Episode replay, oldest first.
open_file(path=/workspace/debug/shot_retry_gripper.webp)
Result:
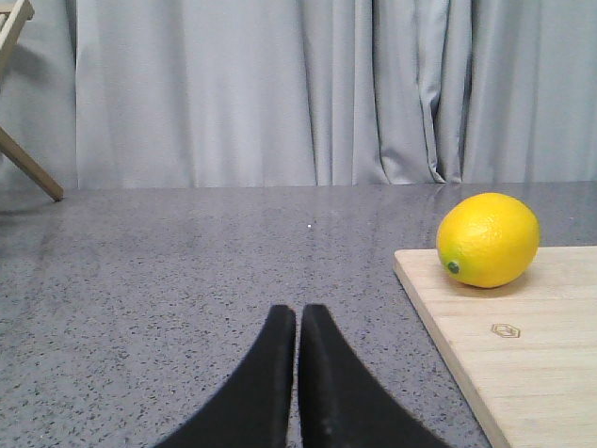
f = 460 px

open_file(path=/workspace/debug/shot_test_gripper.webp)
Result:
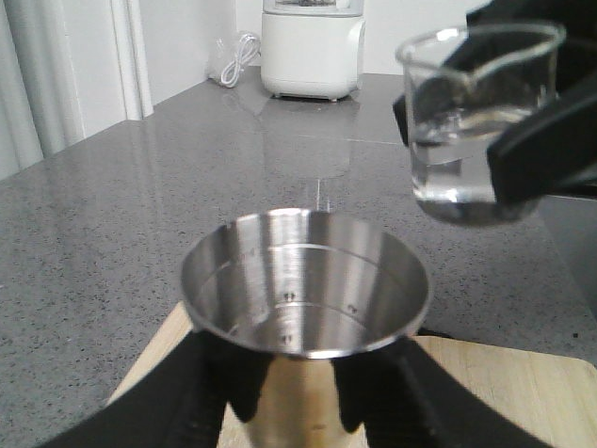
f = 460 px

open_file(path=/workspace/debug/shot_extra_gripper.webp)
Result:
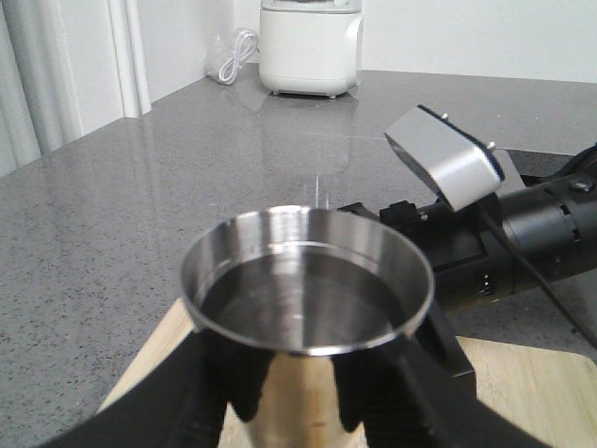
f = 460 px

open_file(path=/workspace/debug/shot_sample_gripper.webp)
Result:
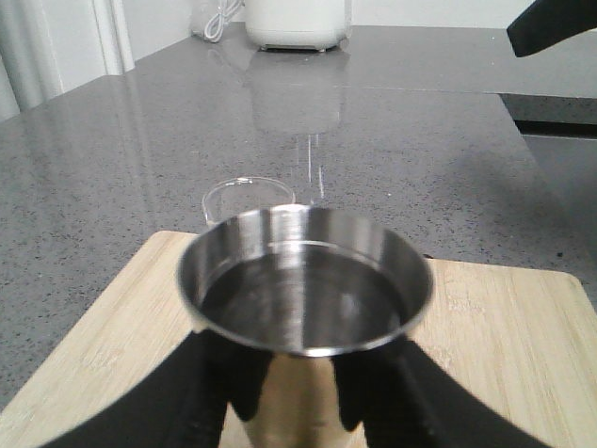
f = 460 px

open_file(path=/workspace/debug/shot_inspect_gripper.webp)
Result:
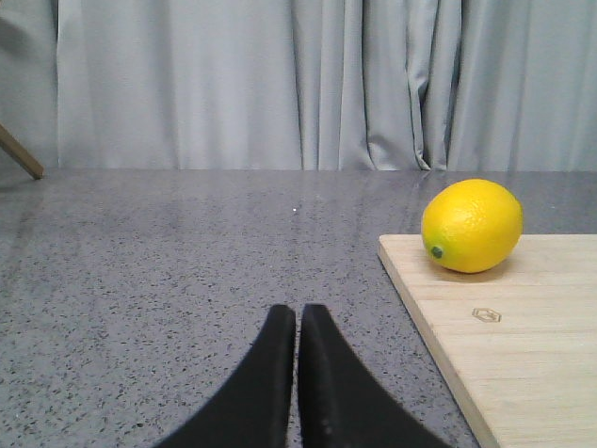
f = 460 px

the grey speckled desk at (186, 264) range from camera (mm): 409
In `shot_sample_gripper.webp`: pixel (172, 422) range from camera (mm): 68
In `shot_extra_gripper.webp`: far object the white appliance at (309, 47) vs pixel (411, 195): white appliance at (309, 47)
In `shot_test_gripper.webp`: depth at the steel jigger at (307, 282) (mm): 111
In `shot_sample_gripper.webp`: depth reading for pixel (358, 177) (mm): 449
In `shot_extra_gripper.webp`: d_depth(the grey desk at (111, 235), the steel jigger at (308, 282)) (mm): 340
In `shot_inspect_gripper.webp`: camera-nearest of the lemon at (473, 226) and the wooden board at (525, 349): wooden board
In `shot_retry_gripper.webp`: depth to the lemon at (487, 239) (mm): 325
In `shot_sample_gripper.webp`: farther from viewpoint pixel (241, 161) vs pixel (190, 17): pixel (190, 17)
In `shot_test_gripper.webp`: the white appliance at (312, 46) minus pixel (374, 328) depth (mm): 790
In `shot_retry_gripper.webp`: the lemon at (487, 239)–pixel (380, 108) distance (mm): 434
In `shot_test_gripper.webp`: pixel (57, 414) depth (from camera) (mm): 274
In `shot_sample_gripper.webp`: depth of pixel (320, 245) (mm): 108
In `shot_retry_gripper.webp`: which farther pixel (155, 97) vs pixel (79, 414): pixel (155, 97)
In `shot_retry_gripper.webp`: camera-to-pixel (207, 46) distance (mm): 687
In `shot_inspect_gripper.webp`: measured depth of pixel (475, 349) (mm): 268
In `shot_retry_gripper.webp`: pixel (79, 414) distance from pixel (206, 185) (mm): 521
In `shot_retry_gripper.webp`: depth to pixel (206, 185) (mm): 754
